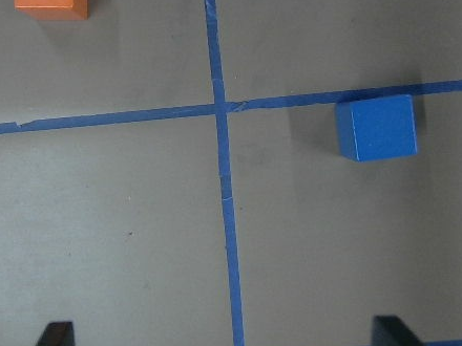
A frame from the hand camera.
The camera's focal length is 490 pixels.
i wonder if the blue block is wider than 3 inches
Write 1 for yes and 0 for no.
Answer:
0
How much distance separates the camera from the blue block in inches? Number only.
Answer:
15.5
